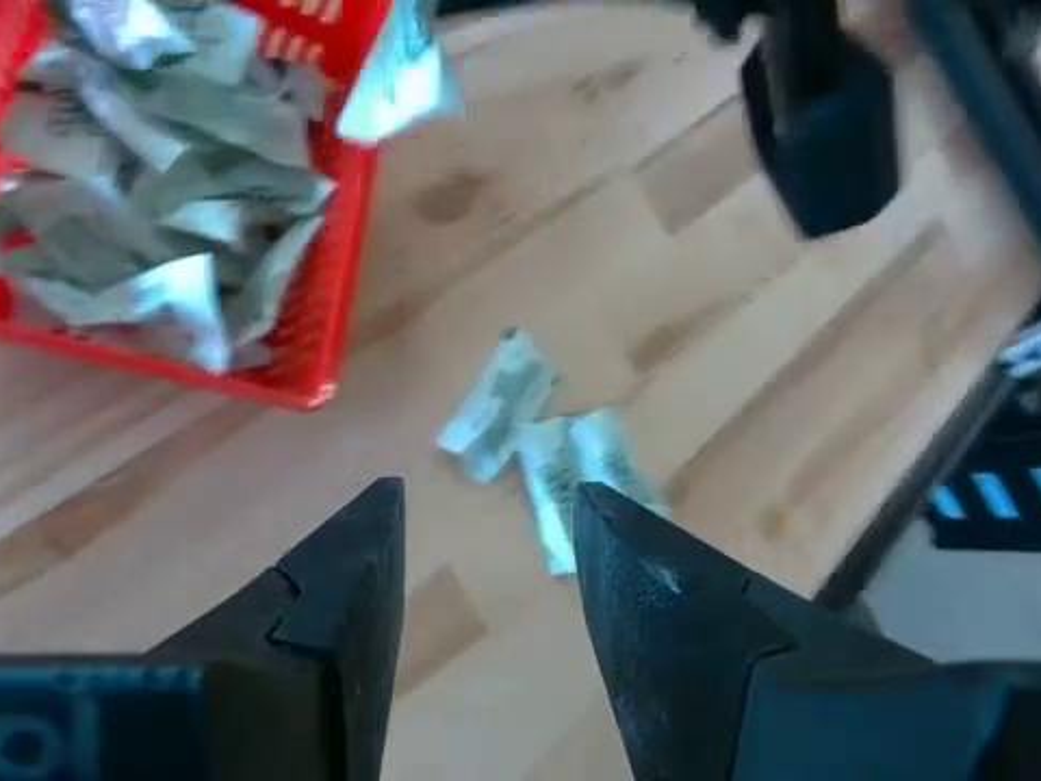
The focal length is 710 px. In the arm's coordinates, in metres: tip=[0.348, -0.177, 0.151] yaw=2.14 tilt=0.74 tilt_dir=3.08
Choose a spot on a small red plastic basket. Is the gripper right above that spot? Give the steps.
Small red plastic basket: at (322, 42)
Spot straight below the gripper: (260, 541)
Offset right in the picture ≈ 0.002 m
Offset up in the picture ≈ 0.168 m
Picture right, in the arm's axes = (cos(yaw), sin(yaw)) = (cos(2.14), sin(2.14)) = (-0.539, 0.842)
Picture up, in the arm's axes = (-sin(yaw), cos(yaw)) = (-0.842, -0.539)
Move = offset right * picture right + offset up * picture up = 0.002 * (-0.539, 0.842) + 0.168 * (-0.842, -0.539) = (-0.143, -0.089) m
Target = tip + move = (0.348, -0.177) + (-0.143, -0.089) = (0.205, -0.266) m
Length of the move = sqrt((-0.143)^2 + (-0.089)^2) = 0.168 m
Lined up (within 0.02 m)? 0.168 >= 0.02, so no
